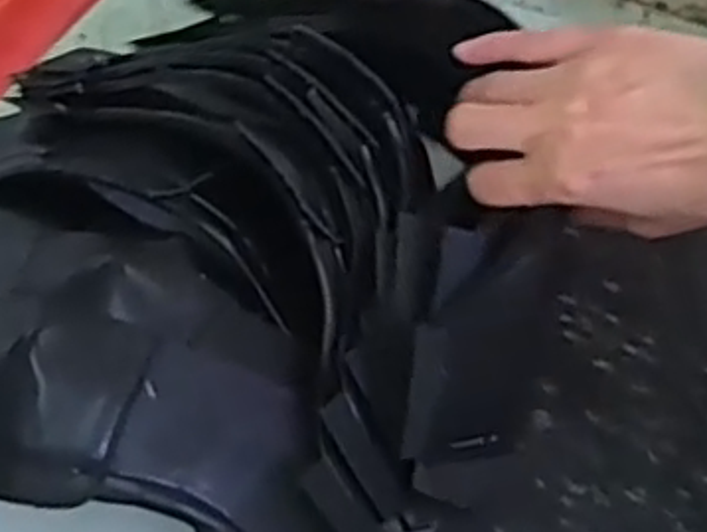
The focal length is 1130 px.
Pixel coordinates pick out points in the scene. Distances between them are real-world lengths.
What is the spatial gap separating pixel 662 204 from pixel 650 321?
106 millimetres

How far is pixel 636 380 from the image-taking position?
0.523m

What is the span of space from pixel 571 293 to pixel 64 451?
25.0 centimetres

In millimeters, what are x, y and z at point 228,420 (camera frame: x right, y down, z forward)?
(-51, 62, 451)

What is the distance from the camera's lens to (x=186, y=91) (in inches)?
21.13

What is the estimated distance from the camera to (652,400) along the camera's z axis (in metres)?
0.517

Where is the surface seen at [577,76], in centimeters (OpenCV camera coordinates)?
(8.7, -7.5, 45.9)

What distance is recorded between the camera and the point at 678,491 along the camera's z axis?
49.2 cm

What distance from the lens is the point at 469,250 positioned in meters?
0.473

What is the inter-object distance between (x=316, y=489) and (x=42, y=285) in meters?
0.137

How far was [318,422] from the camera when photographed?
0.453 meters

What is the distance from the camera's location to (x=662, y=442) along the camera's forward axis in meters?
0.504

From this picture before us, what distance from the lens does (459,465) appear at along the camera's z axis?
0.492 meters

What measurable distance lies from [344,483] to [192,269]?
0.112 m

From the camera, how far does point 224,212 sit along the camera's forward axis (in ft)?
1.704

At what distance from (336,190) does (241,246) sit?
0.171ft

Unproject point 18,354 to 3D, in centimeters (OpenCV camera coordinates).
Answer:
(-13.1, 3.5, 43.2)
